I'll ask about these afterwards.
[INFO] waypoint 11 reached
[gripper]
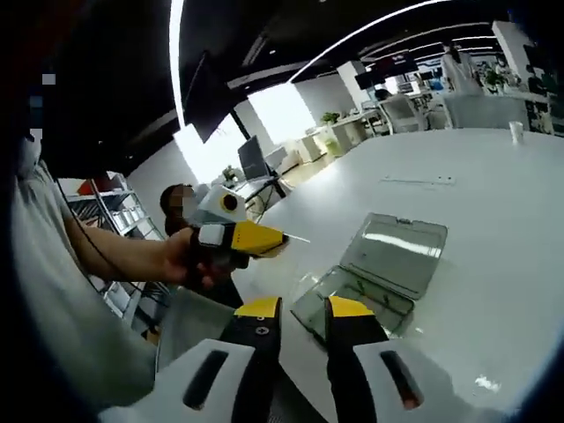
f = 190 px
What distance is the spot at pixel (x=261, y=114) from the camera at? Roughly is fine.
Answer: 4.3 metres or so.
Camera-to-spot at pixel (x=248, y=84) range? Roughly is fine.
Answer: Somewhere near 3.7 metres.
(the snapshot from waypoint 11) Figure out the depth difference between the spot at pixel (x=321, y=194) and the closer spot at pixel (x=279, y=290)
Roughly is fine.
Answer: Looks like 0.4 metres.
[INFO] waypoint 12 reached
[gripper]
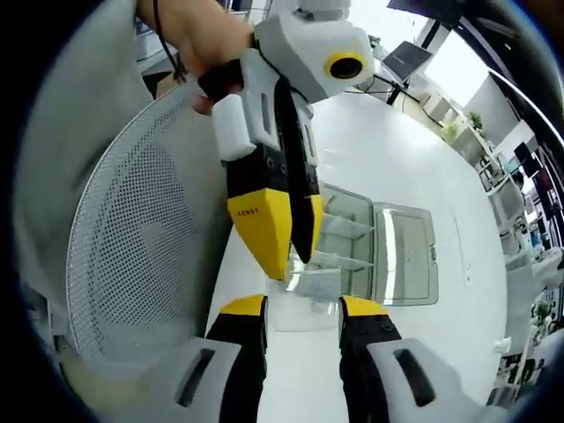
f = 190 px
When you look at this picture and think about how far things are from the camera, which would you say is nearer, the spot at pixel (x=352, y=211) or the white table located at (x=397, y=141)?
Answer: The closer one is the spot at pixel (x=352, y=211).
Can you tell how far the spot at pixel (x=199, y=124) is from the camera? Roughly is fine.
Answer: Its depth is about 0.2 metres.
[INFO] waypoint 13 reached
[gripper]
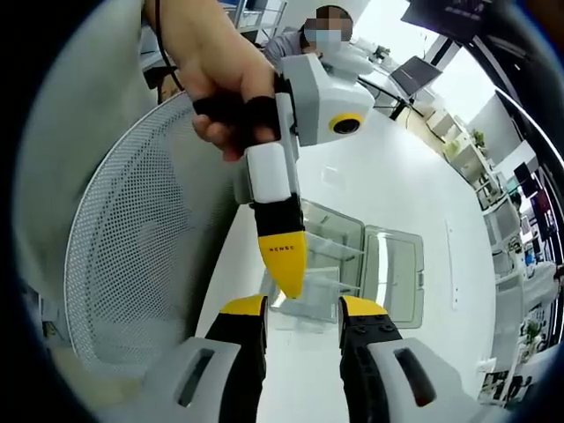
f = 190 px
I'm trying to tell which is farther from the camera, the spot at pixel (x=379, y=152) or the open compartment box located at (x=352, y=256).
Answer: The spot at pixel (x=379, y=152) is the farther one.
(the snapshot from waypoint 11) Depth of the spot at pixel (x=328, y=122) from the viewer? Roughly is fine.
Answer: That's 4.1 metres.
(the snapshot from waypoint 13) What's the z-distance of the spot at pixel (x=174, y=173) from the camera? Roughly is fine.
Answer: 0.2 metres.
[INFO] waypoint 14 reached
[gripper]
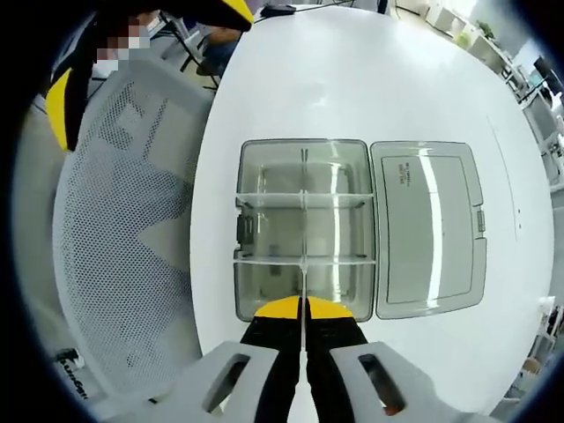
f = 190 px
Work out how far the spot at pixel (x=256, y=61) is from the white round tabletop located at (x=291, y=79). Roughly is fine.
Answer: 0.1 metres
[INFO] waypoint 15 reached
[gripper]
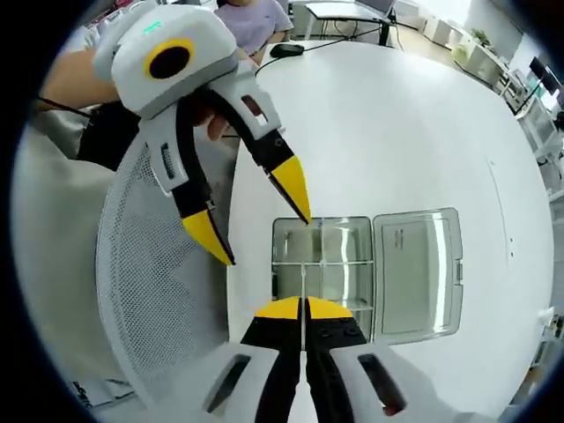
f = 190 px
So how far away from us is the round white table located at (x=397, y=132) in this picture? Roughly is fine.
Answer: Estimated at 0.3 metres.
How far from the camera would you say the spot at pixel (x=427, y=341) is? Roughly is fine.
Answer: 0.2 metres from the camera.
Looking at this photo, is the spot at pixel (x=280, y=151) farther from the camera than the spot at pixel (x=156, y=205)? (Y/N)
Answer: N.
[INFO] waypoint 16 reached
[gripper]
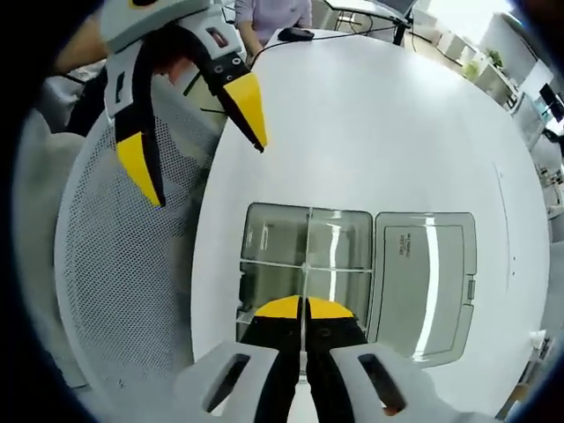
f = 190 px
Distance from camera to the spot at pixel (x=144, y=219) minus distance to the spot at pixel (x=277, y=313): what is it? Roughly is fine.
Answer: 0.1 metres.
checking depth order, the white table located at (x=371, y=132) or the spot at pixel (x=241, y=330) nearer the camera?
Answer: Looks like the spot at pixel (x=241, y=330).
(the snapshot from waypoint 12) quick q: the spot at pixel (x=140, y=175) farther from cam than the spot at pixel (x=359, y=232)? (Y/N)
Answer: N.
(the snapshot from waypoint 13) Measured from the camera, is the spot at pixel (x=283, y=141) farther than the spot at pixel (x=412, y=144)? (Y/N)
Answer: N.
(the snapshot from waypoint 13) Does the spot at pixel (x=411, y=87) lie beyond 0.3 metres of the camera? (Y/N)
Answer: Y.
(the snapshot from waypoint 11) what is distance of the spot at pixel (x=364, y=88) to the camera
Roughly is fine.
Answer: Around 3.1 metres.
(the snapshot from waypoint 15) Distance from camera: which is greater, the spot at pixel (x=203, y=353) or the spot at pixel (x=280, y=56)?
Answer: I'd go with the spot at pixel (x=280, y=56).
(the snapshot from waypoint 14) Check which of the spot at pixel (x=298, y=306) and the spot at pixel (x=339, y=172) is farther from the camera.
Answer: I think the spot at pixel (x=339, y=172).
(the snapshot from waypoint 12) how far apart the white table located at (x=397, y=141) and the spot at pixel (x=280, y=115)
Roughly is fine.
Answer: 0.5 metres
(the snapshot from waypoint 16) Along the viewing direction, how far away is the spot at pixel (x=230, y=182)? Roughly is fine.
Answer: The camera is 0.2 metres from the spot at pixel (x=230, y=182).
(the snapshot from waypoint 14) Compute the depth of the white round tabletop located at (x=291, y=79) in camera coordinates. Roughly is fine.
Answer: About 0.2 metres.
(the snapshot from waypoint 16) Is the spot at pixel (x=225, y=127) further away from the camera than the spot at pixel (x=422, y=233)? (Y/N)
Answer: Y.
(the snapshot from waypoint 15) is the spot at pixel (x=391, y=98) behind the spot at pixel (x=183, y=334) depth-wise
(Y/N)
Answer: Y.
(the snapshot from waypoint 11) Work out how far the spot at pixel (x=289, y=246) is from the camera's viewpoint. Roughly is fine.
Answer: Close to 0.5 metres.
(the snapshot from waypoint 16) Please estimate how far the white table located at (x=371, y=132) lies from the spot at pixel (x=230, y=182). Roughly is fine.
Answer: It comes to 0.2 metres.
